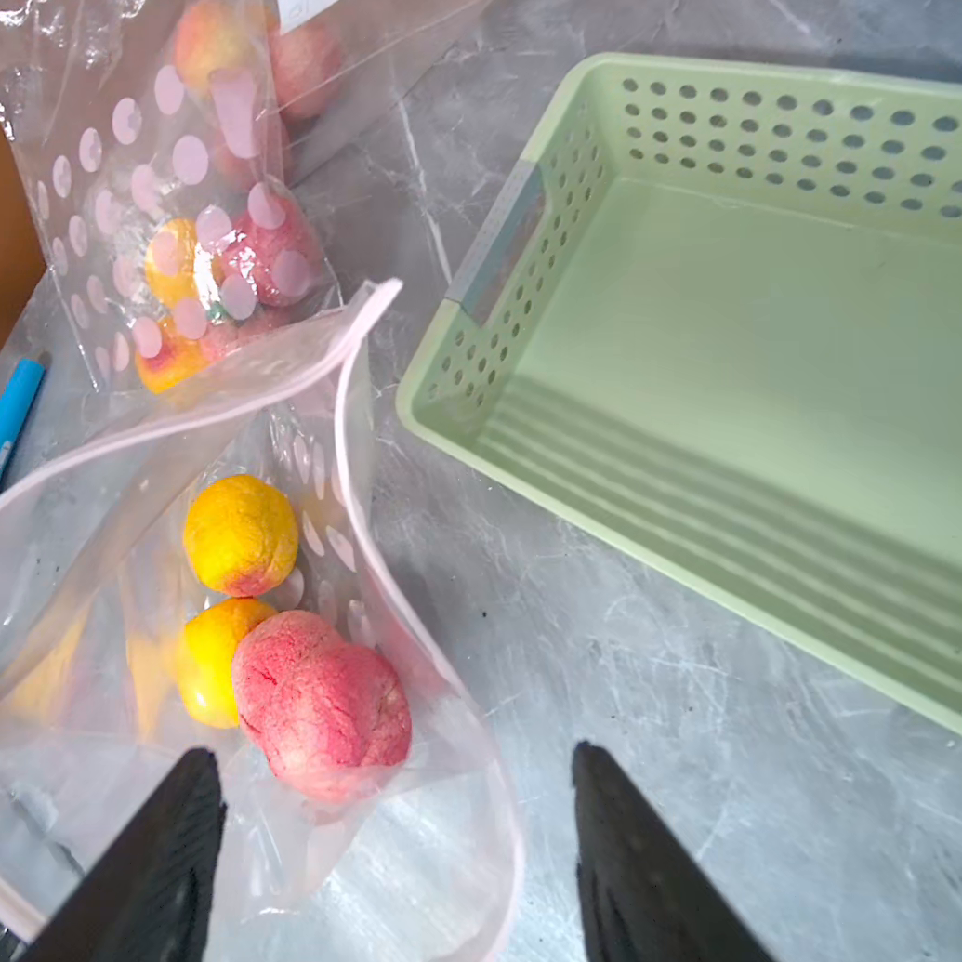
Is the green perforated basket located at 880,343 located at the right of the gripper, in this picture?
yes
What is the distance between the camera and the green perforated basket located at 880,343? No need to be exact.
30 cm
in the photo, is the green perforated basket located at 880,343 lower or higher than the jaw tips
higher
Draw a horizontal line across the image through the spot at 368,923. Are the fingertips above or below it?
above
